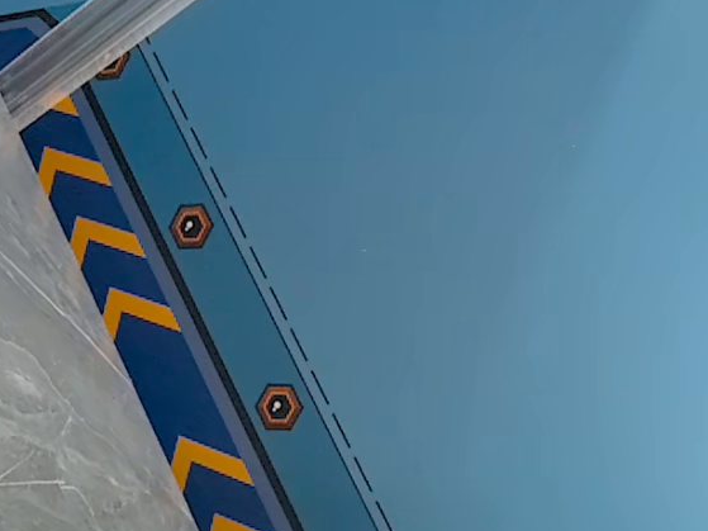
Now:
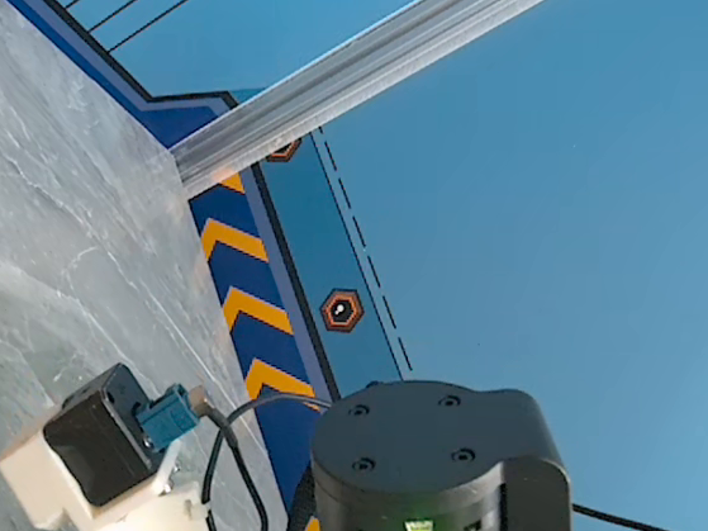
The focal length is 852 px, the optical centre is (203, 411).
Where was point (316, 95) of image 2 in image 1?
[137, 4]
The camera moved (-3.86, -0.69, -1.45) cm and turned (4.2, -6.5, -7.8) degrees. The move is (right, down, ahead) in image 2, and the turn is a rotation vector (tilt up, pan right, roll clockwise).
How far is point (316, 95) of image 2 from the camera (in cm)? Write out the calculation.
In image 1: (137, 4)
Lens distortion: small, but non-square pixels can throw off triangulation
Depth by eye ~ 90.0 cm
